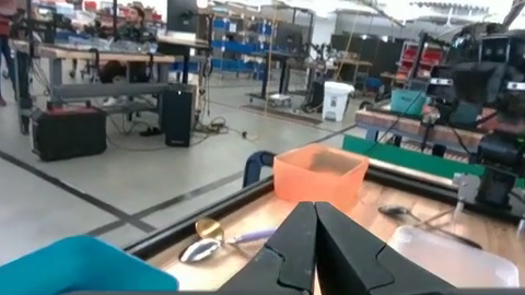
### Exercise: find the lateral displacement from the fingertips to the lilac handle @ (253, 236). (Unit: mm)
left 52

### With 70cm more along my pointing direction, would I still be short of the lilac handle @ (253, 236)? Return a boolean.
False

